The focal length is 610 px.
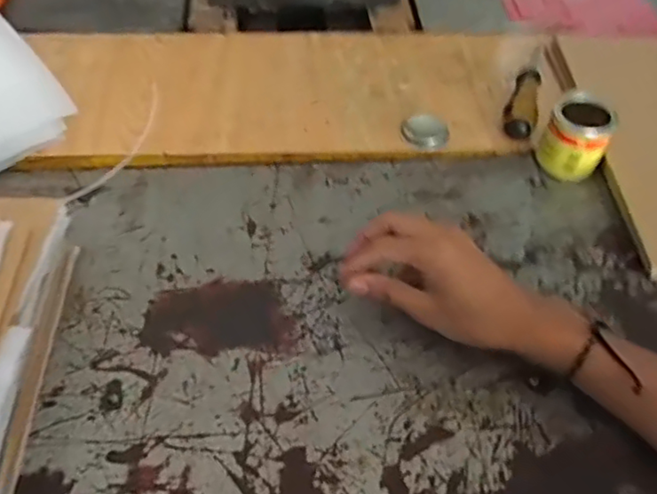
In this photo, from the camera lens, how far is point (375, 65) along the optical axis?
680 mm

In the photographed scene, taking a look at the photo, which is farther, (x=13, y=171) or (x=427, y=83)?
(x=427, y=83)

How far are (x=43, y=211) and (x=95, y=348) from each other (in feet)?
0.351

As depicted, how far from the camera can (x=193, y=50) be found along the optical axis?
0.690 metres

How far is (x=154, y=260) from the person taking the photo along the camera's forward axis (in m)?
0.506

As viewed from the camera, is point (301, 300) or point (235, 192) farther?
point (235, 192)

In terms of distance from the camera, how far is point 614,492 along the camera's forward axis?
0.391 metres

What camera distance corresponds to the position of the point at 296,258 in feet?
1.666

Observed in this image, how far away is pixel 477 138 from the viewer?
0.597m

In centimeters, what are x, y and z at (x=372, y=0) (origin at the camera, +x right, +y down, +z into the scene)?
(5.4, -30.5, 75.1)

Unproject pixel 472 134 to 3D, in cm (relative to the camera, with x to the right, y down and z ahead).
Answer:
(14.2, -11.1, 59.8)

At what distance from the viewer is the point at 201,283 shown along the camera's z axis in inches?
19.30

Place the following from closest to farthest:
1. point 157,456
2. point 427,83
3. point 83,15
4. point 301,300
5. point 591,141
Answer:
point 157,456
point 301,300
point 591,141
point 427,83
point 83,15

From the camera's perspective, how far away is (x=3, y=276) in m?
0.386

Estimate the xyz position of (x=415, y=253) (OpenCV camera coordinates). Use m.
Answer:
(0.060, 0.005, 0.420)

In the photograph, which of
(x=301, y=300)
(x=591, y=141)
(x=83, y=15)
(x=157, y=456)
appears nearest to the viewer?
(x=157, y=456)

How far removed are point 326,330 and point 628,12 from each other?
649 mm

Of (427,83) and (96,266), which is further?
(427,83)

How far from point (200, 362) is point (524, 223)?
0.305 meters

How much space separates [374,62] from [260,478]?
47.3 cm

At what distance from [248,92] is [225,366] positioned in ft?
1.050

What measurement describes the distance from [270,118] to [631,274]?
366mm

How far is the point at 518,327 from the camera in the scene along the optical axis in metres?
0.405
